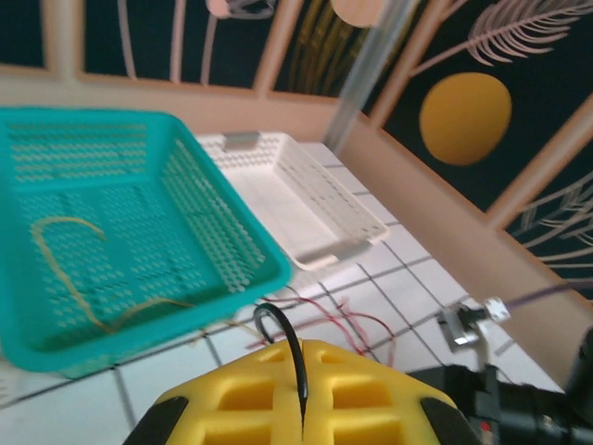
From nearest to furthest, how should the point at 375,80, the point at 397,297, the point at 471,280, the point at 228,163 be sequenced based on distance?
the point at 397,297
the point at 228,163
the point at 471,280
the point at 375,80

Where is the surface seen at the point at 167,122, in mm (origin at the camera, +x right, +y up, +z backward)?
(-192, 153, -549)

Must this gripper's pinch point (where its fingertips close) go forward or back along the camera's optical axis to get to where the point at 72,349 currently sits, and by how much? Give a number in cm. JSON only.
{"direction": "forward", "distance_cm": 17.1}

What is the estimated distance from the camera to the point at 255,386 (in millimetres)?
72

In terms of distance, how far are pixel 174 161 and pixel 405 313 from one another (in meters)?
0.429

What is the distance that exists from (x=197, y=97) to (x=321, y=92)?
30.0 cm

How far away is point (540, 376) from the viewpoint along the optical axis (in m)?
0.588

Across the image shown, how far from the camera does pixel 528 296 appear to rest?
0.665m

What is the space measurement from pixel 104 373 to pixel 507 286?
2.231 feet

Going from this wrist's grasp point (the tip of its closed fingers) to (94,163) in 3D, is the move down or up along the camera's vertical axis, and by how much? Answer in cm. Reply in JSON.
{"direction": "up", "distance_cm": 12.2}

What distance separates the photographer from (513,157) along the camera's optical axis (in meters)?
0.657

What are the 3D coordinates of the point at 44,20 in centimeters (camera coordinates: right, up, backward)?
(-32.6, 26.6, -47.5)

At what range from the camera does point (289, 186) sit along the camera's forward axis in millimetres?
718

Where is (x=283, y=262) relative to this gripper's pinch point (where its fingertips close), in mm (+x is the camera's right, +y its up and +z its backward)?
(-14, -9, -318)

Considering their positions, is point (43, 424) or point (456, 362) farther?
point (456, 362)

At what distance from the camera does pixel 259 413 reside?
0.060 m

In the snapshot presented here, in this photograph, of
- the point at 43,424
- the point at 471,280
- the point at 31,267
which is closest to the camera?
the point at 43,424

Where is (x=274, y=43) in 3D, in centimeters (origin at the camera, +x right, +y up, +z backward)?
(-3.8, 34.2, -68.7)

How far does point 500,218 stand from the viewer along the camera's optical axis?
687 mm

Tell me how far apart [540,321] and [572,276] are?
9.9cm

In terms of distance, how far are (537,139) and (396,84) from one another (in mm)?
318

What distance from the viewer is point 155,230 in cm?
51.3

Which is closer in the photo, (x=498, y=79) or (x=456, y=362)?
(x=456, y=362)

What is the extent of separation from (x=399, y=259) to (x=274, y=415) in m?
0.657

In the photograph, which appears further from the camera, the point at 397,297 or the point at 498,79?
the point at 498,79

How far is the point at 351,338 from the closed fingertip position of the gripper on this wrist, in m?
0.436

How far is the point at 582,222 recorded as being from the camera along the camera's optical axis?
1.948ft
